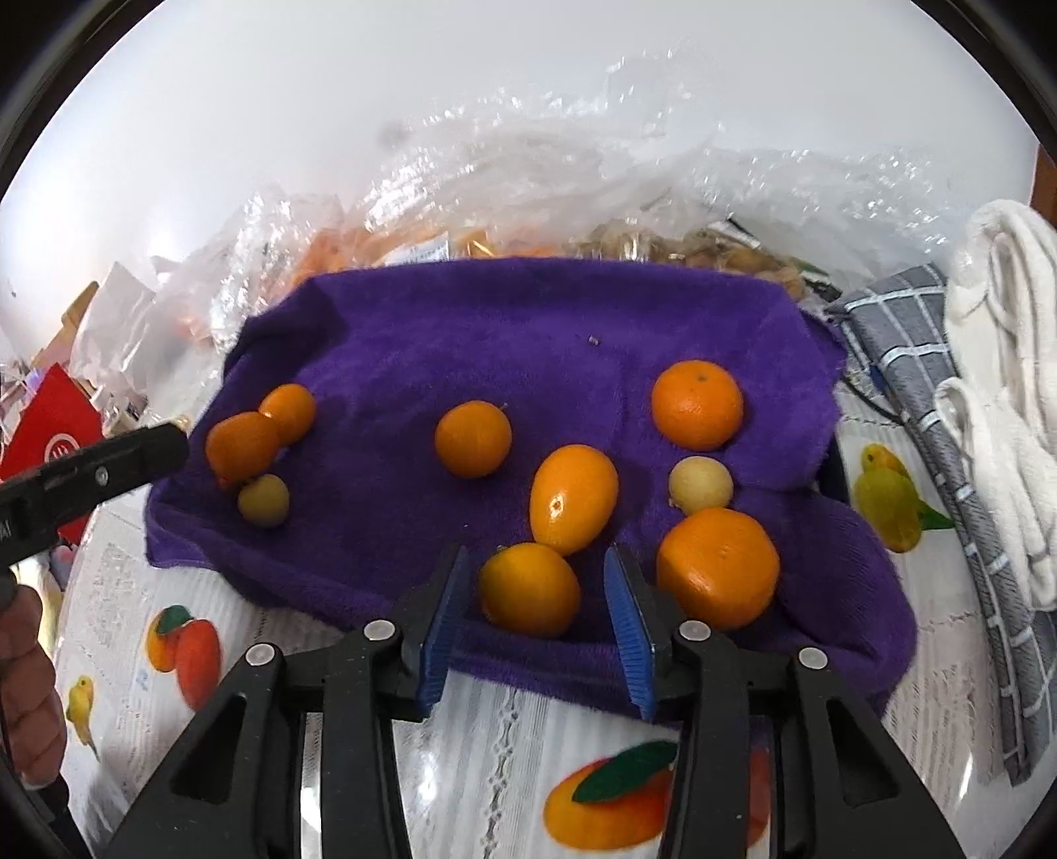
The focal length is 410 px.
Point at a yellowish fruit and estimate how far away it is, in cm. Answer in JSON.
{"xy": [574, 484], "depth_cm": 14.0}
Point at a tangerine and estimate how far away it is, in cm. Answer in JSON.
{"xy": [695, 401], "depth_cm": 15.6}
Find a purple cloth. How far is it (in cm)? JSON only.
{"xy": [567, 341], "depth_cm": 22.3}
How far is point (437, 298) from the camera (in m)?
0.24
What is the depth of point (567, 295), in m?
0.23
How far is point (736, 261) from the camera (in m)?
0.22
